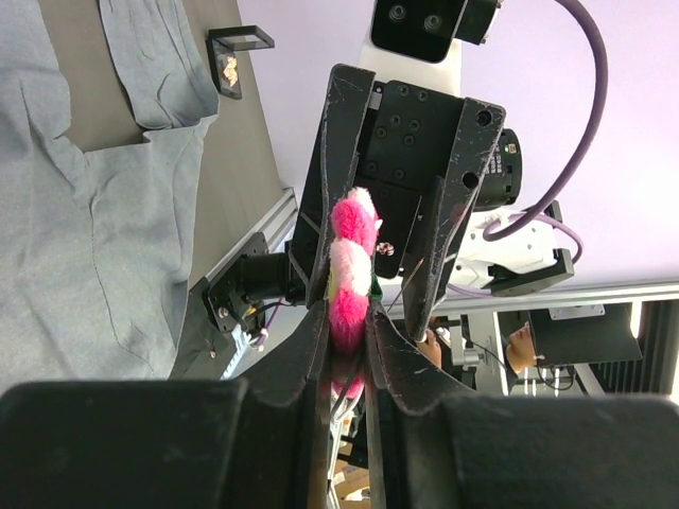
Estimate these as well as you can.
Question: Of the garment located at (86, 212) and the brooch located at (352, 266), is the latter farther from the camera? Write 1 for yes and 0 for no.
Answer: 0

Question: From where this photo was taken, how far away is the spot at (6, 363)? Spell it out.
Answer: Twenty-five centimetres

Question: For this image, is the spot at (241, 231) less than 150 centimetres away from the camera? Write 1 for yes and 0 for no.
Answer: 1

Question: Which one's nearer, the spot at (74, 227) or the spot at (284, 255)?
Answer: The spot at (74, 227)

